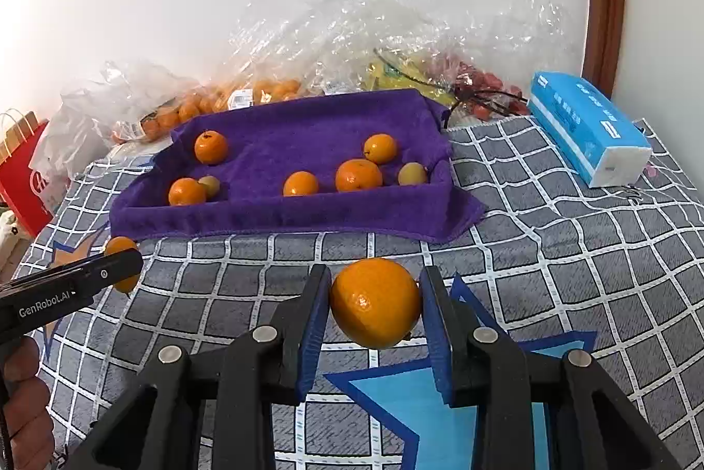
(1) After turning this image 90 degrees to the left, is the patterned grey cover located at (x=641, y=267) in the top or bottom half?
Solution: top
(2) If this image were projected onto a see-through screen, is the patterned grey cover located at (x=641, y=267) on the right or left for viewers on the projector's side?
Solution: right
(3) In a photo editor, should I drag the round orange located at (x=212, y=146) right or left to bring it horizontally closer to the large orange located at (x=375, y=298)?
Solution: right
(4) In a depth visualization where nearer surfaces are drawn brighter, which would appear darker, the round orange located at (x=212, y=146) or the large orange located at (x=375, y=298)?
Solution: the round orange
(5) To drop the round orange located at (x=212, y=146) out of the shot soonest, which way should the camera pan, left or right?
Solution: right
